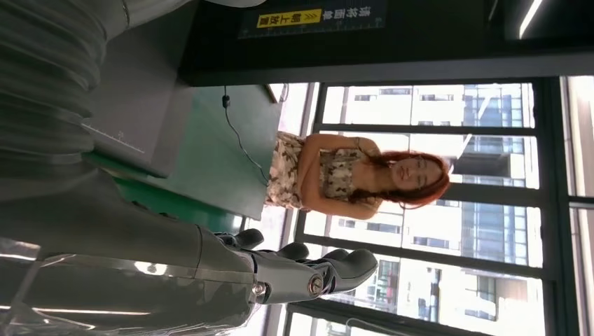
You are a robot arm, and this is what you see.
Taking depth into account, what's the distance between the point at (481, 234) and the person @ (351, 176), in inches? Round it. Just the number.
82

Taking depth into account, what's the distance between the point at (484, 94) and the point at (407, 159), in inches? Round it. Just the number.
100

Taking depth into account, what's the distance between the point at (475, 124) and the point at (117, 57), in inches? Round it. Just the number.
129

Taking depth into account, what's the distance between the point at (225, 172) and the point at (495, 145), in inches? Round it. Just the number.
117

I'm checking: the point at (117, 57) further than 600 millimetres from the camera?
no

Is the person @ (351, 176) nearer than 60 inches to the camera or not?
yes

